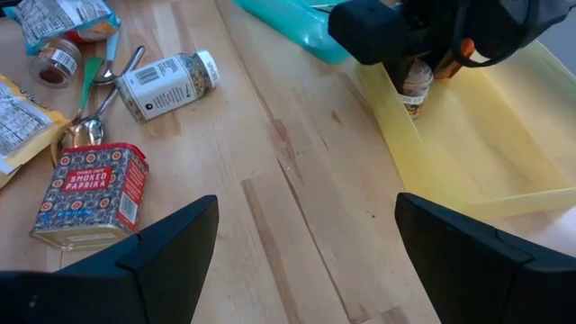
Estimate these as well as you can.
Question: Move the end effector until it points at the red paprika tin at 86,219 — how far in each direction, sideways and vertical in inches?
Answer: The move is 6.5 inches left and 2.6 inches down.

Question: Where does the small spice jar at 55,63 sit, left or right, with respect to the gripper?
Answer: Hmm, left.

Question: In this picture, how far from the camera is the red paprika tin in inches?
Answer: About 8.8 inches from the camera.

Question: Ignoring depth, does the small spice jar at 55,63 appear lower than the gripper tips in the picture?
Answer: No.

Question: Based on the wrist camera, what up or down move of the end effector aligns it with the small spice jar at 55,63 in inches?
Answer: Estimate: 1.7 inches up.

